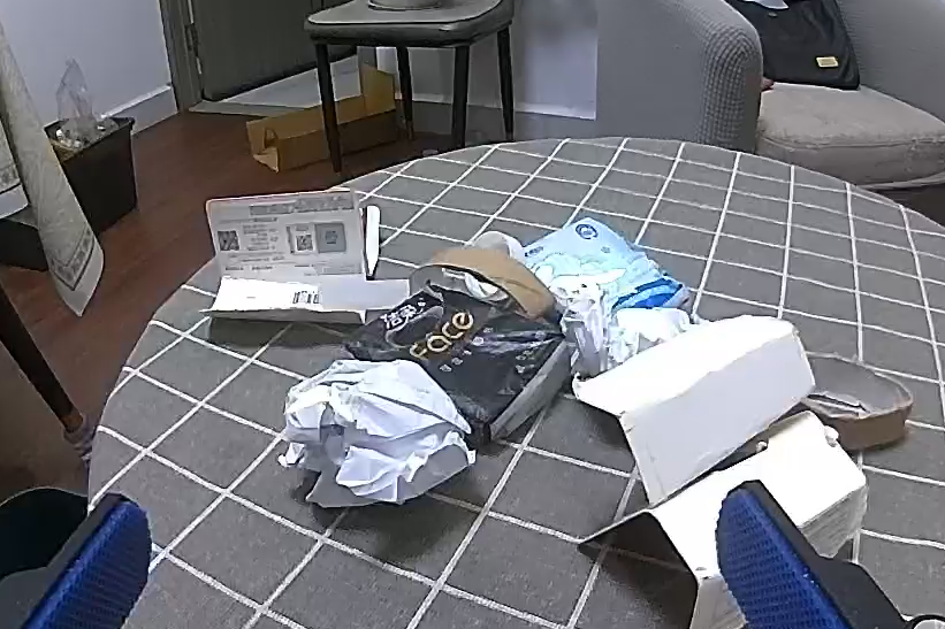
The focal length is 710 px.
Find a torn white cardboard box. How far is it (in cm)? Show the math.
Position in the image: (295, 258)
Edge pixels: (216, 260), (378, 256)
Apparent size = √((378 − 216)² + (260 − 256)²) = 162 px
Physical size ≈ 8.0 cm
Distance = focal length × physical size / apparent size = 710 × 8.0 / 162 = 35.1 cm
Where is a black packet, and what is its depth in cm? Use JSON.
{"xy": [500, 362], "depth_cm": 25.8}
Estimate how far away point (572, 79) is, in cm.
175.9
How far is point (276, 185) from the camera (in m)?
1.756
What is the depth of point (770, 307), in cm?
30.7
